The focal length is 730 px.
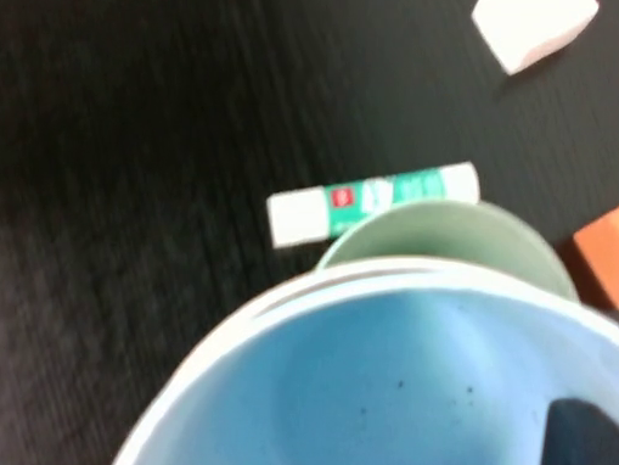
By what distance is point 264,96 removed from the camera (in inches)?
13.44

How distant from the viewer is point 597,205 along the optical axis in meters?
0.338

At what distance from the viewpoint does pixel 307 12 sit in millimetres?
353

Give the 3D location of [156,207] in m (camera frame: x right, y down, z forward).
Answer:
(-0.068, -0.011, 0.327)

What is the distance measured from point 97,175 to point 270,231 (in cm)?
8.1

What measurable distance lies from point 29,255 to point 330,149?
140 millimetres

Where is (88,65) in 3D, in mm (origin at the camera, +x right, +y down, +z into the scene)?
(-101, -76, 341)

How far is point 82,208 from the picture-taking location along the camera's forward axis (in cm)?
32.6

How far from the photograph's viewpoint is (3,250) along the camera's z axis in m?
0.320

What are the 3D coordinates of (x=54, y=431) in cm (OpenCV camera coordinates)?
(-10.3, 8.0, 29.7)

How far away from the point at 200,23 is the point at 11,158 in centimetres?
10.5

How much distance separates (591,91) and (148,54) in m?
0.208

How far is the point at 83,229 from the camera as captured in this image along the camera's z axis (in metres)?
0.324

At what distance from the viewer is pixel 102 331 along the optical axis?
313 millimetres

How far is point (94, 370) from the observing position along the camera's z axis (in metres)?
0.307

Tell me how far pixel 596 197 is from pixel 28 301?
25.6cm

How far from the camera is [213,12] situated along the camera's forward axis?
1.148 ft

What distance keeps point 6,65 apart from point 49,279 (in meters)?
0.102
